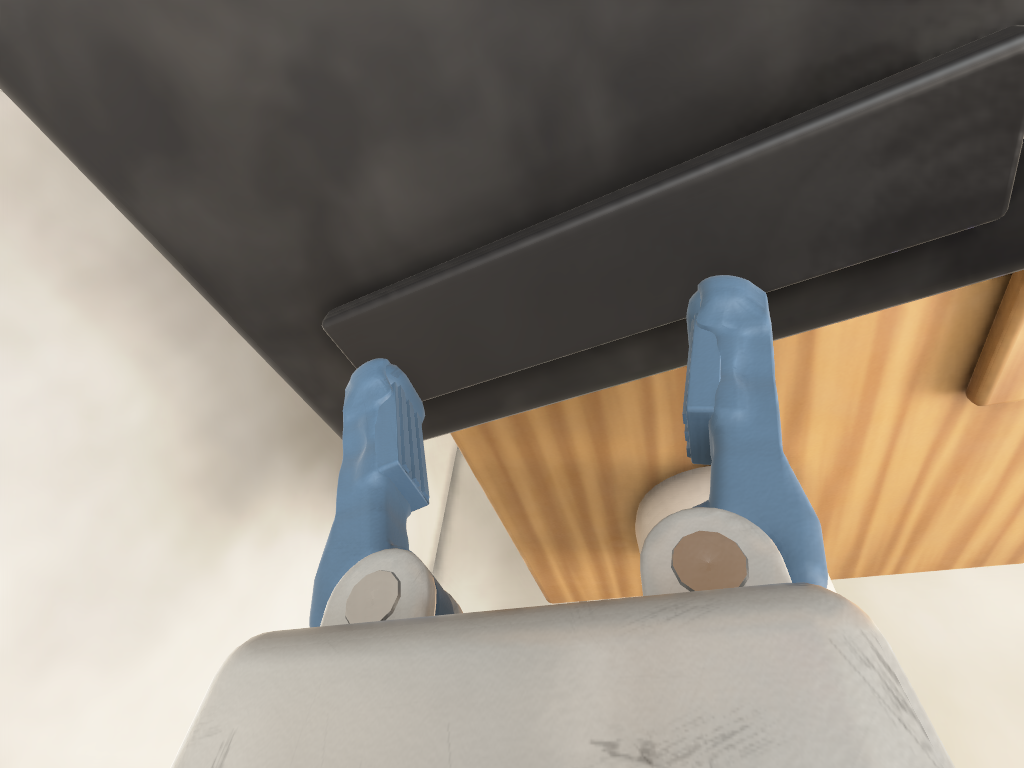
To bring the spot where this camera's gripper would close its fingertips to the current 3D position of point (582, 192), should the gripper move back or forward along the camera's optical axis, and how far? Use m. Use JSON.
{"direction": "forward", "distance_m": 0.031}

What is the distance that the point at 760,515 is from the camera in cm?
6.5

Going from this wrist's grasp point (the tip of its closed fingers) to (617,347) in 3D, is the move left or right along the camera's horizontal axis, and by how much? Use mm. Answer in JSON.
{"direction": "right", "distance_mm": 36}

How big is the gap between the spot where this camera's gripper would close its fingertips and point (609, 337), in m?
0.056

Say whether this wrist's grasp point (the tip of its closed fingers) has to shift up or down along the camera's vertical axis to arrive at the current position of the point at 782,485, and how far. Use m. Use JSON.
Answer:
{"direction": "down", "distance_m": 0.023}

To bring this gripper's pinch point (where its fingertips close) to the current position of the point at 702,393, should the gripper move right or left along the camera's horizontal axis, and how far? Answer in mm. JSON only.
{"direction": "right", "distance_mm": 27}

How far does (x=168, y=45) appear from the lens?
13.3cm

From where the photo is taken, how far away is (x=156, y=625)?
23.14 inches

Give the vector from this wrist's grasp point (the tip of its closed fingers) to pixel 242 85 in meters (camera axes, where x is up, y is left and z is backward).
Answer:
(0.082, 0.089, -0.016)

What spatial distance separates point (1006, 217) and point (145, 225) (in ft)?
0.980

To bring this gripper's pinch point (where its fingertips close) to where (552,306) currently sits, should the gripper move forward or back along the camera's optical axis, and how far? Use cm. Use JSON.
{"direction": "forward", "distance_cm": 4.0}

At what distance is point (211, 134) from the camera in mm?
148

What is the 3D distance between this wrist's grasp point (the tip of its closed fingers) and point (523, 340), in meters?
0.051

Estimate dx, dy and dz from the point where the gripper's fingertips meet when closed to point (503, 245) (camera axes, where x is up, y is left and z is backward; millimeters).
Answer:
(37, 11, -30)

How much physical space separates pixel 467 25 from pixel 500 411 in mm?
148

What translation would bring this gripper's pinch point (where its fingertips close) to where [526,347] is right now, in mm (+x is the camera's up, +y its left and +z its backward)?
(6, 2, -52)

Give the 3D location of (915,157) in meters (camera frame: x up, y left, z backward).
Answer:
(0.062, -0.110, -0.126)

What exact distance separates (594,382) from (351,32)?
0.491 feet

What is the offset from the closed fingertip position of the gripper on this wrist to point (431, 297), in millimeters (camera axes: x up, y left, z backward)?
(22, 36, -41)

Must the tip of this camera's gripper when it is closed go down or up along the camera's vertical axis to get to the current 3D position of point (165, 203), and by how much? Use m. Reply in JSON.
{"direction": "up", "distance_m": 0.056}
